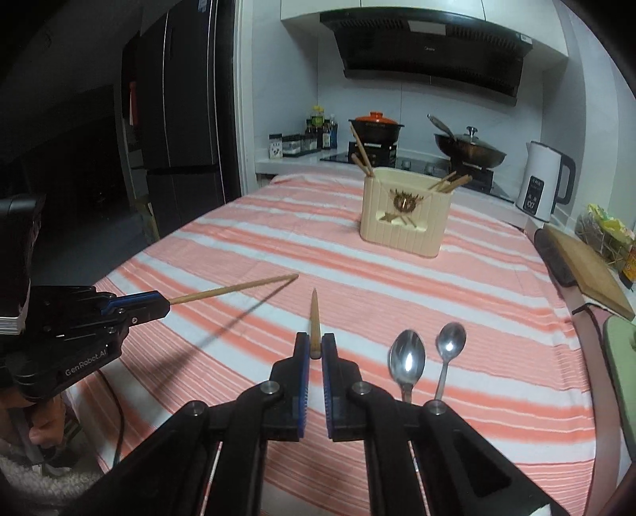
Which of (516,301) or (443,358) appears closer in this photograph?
(443,358)

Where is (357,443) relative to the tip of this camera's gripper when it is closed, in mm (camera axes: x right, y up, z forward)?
(37, -110, 43)

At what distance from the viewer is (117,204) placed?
333.3 centimetres

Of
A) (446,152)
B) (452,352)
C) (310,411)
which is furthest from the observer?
(446,152)

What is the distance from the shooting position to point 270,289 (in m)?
0.34

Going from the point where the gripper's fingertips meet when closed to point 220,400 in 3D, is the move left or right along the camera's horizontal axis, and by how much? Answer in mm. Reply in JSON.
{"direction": "left", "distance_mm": 93}

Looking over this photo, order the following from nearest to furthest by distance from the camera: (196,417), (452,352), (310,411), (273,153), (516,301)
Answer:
(196,417)
(310,411)
(452,352)
(516,301)
(273,153)

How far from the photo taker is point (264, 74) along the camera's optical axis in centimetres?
74.6

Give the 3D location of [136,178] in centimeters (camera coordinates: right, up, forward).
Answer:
(-183.5, 100.1, 189.5)

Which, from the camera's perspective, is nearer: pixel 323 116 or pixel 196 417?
pixel 196 417

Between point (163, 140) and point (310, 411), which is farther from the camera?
point (163, 140)

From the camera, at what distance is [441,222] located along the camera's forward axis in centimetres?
37.4

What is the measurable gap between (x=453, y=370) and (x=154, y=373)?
1.110 feet

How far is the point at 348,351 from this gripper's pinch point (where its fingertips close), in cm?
14.2

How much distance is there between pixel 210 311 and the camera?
306mm

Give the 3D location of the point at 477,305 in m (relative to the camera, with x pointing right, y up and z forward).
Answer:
(0.247, -0.047, 0.307)

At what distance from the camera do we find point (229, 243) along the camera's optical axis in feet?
1.50

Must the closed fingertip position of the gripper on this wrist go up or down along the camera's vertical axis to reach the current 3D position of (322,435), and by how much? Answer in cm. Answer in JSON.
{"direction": "down", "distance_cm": 10.4}

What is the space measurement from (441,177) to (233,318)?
2.729ft

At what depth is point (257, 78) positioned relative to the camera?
72.5 cm

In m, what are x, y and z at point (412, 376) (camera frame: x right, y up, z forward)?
(0.099, -0.103, 0.217)

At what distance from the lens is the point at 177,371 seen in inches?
8.89

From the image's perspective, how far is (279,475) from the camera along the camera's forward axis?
147 mm

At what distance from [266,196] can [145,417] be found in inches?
25.01

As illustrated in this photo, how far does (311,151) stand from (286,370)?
1.17 m

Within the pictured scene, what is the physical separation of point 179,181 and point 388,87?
1.22 m

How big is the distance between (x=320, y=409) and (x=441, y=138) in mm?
964
